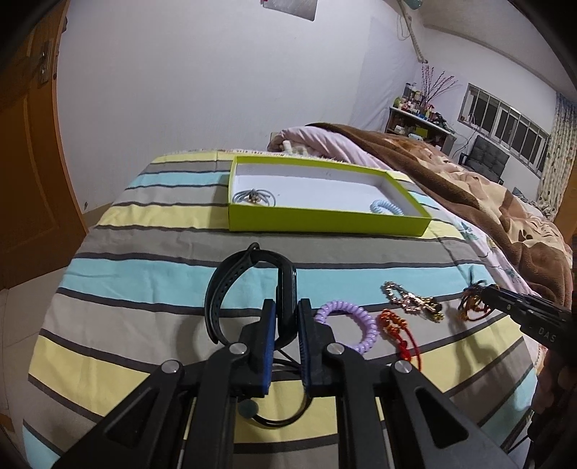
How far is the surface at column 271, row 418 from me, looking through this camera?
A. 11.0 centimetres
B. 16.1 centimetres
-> A
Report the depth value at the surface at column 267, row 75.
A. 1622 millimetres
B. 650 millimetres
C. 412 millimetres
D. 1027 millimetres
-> D
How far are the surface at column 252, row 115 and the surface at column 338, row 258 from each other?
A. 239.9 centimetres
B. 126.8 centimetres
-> B
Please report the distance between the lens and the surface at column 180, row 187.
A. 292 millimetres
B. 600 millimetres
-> A
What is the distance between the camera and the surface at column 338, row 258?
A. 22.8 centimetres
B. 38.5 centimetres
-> A
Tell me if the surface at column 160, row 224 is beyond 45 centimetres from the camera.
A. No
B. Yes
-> A
